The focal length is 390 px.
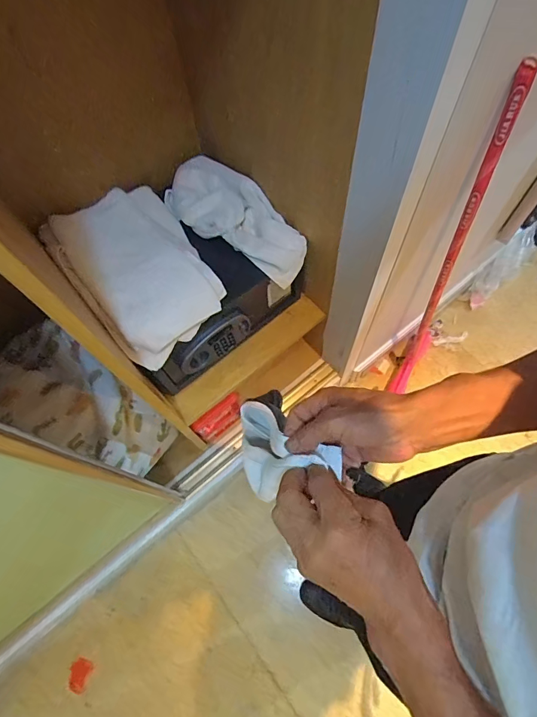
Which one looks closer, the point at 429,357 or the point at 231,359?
the point at 231,359

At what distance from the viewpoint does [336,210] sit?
0.820m

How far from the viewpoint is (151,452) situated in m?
1.026

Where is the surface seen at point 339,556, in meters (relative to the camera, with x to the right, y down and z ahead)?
(0.048, 0.134, 0.264)

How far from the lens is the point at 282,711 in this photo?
949 mm

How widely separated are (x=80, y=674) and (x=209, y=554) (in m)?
0.419

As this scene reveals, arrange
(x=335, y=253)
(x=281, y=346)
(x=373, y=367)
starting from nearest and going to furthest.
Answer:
(x=335, y=253) → (x=281, y=346) → (x=373, y=367)

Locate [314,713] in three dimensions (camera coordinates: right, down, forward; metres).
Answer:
(0.110, 0.856, 0.941)

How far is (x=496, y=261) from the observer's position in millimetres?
1321

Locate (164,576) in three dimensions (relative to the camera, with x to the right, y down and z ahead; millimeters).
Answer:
(-289, 603, 1078)

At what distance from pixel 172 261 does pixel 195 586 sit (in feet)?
2.872

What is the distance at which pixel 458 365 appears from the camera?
136.2cm

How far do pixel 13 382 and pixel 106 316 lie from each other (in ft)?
0.992

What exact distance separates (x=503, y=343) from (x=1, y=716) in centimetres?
178.9

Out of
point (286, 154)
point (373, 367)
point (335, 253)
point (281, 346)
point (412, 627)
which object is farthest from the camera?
point (373, 367)

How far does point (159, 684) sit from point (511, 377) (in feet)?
3.792

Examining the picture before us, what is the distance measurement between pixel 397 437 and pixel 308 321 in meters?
0.732

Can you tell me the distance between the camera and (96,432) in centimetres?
83.9

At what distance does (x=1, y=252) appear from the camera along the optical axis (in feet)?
2.484

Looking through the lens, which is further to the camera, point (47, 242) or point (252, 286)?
point (252, 286)

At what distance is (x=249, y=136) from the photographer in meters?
0.753

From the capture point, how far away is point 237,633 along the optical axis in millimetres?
1023

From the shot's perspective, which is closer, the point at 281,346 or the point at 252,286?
the point at 252,286
